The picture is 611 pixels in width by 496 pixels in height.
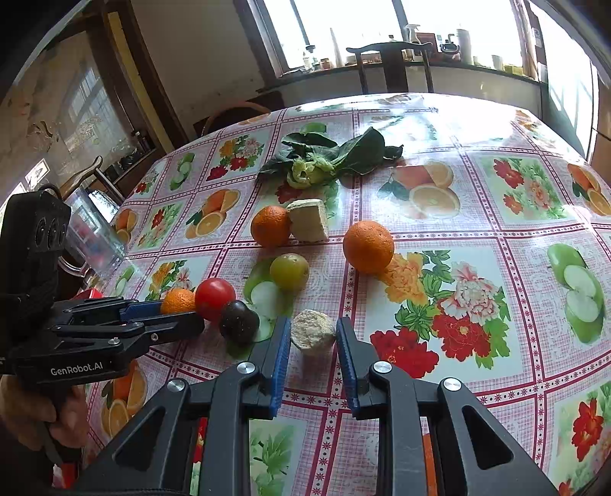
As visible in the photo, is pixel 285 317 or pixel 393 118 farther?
pixel 393 118

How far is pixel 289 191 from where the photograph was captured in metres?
0.254

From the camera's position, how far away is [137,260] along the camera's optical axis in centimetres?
27.6

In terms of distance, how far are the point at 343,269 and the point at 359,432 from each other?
0.359 ft

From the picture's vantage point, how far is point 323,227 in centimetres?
17.5

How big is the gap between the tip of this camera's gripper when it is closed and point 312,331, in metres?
0.012

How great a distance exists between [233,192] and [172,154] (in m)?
0.260

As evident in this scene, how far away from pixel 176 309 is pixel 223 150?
12.17 inches

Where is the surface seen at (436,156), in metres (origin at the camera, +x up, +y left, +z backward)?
(0.116, -0.137, -0.213)

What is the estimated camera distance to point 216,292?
0.152 m

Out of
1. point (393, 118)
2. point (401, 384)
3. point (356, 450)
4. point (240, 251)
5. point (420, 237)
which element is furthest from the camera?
point (393, 118)

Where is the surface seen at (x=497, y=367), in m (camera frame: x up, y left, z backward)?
(-0.059, -0.103, -0.090)

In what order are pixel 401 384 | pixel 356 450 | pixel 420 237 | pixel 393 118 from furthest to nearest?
pixel 393 118 > pixel 420 237 > pixel 356 450 > pixel 401 384

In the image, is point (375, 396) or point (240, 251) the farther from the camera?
point (240, 251)

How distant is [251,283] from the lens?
183 mm

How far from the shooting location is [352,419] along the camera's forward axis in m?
0.101

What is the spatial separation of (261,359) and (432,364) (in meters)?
0.090

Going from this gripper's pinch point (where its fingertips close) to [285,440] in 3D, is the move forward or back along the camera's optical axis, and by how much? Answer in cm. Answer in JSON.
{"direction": "back", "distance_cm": 3.0}

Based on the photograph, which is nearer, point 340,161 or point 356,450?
point 356,450

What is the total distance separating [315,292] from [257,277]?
53 mm

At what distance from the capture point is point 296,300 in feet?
0.529

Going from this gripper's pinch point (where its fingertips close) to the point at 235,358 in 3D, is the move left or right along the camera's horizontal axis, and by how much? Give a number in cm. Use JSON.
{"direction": "left", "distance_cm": 5.2}

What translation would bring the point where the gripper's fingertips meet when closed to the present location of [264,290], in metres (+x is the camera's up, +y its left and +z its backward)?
(0.015, 0.037, -0.046)

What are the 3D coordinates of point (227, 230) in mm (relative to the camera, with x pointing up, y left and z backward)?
(35, 92, -242)

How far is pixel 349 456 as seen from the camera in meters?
0.087

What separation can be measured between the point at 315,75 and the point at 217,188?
1301 millimetres

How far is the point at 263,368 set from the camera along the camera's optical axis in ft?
0.262
